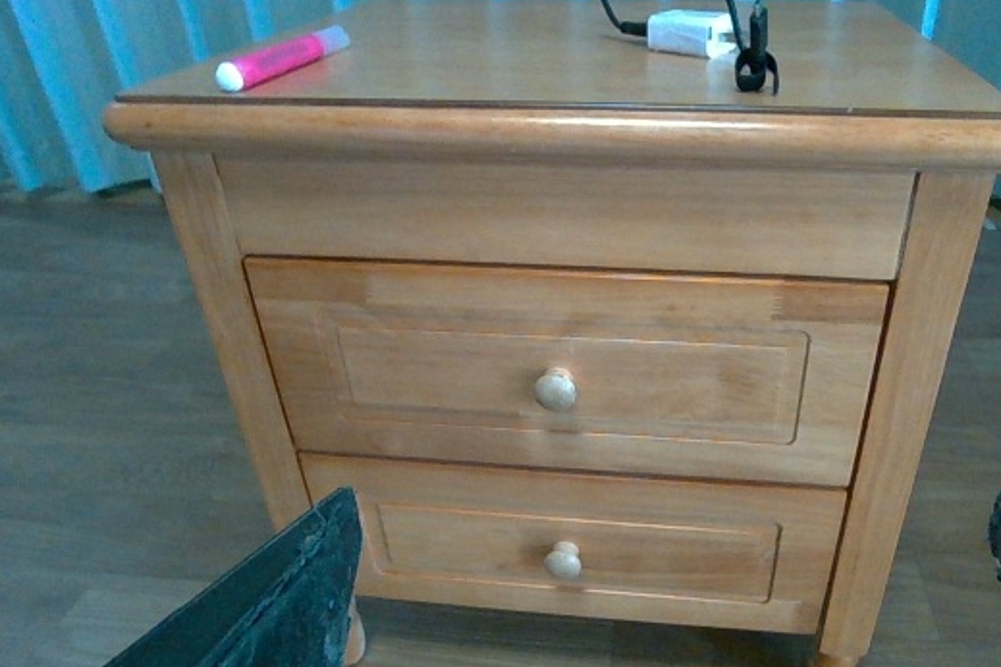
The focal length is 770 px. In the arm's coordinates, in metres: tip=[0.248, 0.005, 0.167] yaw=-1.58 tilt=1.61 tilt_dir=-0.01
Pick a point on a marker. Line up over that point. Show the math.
Marker: pixel (280, 58)
Going straight down, the gripper lands: below the image
Error right in the image ≈ -0.197 m
Error up in the image ≈ 0.389 m
Image right, in the arm's axes = (cos(yaw), sin(yaw)) = (cos(-1.58), sin(-1.58)) = (-0.009, -1.000)
Image up, in the arm's axes = (-sin(yaw), cos(yaw)) = (1.000, -0.009)
Move = error right · image right + error up · image up = -0.197 · (-0.009, -1.000) + 0.389 · (1.000, -0.009) = (0.391, 0.193) m
Target = tip + move = (0.248, 0.005) + (0.391, 0.193) = (0.639, 0.198) m
Distance to move = √(0.391² + 0.193²) = 0.436 m
Lined up before the move (within 0.02 m)? 0.436 ≥ 0.02, so no
